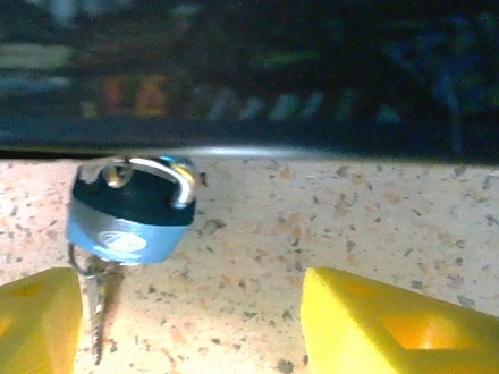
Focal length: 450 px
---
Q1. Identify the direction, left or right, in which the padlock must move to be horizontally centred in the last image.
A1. Right.

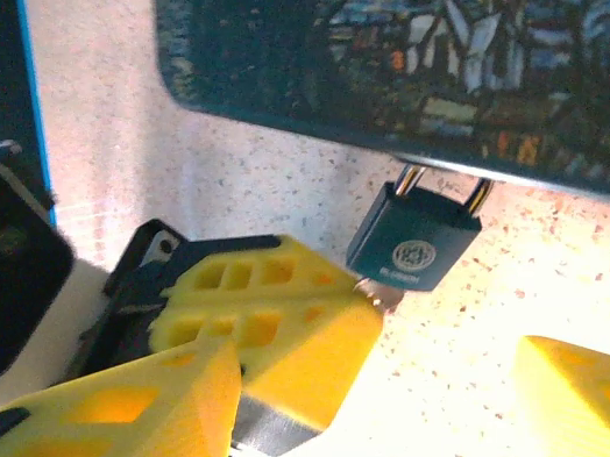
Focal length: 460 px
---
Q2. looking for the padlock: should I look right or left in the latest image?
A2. Right.

